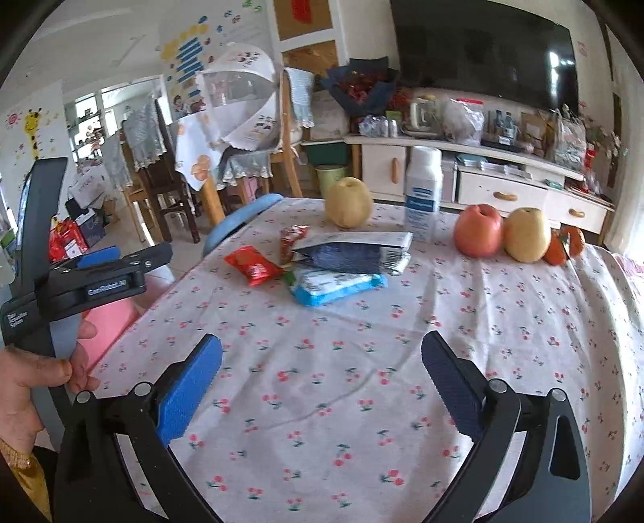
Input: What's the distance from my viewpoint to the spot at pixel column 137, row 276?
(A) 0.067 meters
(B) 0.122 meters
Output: (B)
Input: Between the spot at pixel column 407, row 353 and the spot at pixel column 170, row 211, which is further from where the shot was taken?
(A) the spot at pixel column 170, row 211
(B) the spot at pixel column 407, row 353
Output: (A)
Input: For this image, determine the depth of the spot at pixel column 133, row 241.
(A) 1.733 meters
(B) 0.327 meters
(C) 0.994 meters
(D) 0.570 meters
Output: (A)
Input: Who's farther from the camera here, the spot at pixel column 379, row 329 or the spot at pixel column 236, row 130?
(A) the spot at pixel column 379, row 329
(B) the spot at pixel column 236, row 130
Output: (B)
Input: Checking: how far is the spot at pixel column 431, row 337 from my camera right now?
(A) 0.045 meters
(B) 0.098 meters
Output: (B)
